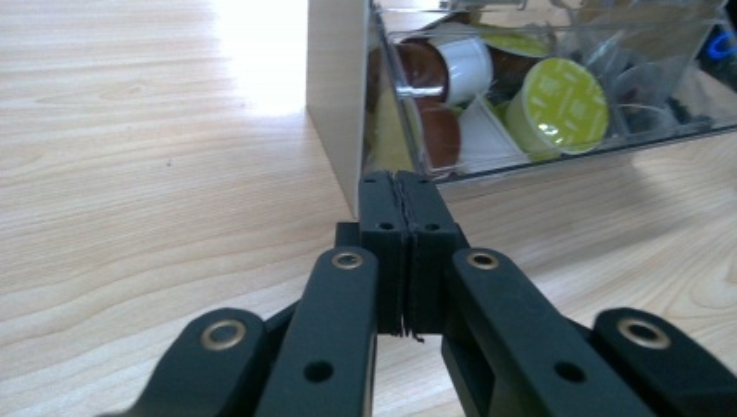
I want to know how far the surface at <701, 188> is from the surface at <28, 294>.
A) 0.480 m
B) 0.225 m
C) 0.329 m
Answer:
A) 0.480 m
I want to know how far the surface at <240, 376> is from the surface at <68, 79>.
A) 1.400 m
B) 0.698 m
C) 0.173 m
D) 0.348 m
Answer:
D) 0.348 m
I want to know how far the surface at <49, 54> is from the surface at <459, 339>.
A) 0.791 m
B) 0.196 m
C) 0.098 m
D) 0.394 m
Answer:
D) 0.394 m
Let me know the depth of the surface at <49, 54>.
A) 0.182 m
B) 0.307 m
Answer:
B) 0.307 m
